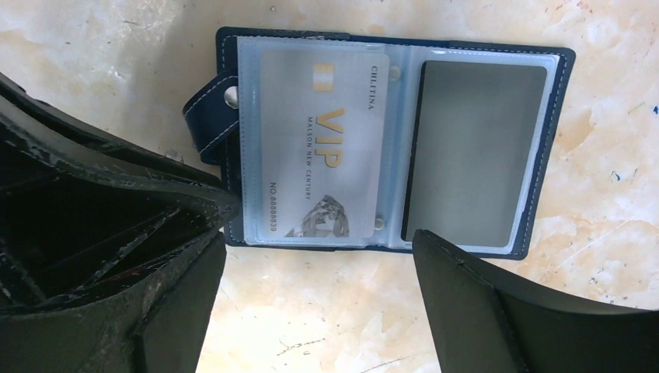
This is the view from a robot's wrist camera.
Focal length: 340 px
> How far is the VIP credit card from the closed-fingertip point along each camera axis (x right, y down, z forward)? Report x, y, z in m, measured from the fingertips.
0.001, -0.063, -0.006
